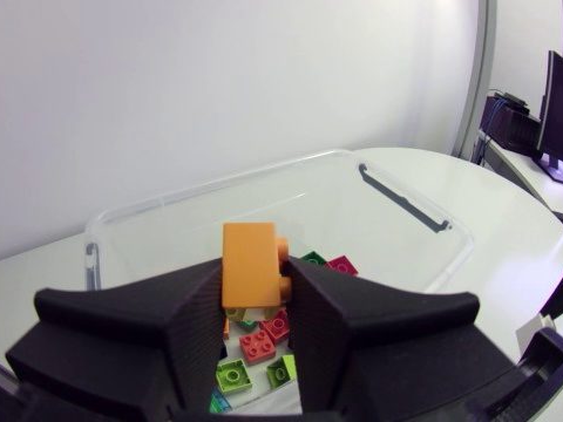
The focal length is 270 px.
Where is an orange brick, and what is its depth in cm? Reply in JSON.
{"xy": [252, 265], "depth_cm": 8.8}
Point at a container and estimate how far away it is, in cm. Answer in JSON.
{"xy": [408, 217], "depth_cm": 23.3}
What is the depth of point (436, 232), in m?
0.20
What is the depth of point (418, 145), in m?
0.97
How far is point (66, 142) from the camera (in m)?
0.35
